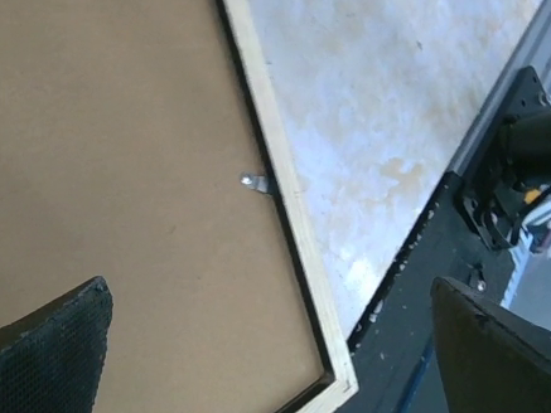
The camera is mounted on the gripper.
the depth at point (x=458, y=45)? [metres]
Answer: 0.455 metres
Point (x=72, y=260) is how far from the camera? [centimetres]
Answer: 22.4 centimetres
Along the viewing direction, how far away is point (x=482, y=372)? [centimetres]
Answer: 11.1 centimetres
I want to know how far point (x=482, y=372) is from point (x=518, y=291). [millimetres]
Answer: 401 millimetres
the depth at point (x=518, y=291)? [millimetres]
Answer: 472 millimetres
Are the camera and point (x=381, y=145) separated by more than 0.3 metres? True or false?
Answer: True
